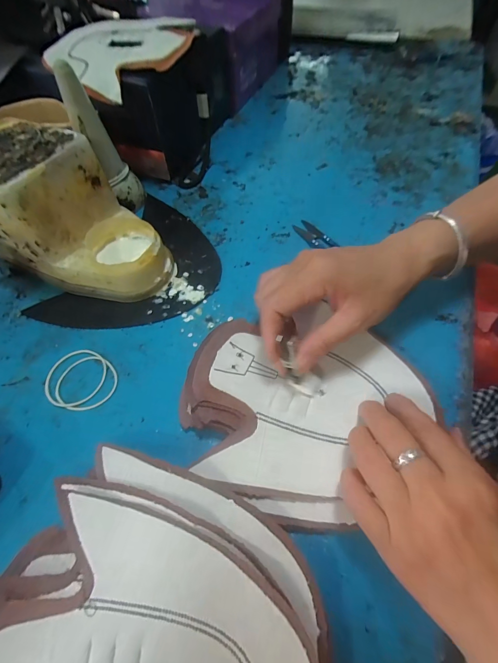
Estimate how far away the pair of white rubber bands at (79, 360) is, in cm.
27.7
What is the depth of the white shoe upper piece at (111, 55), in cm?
38.7
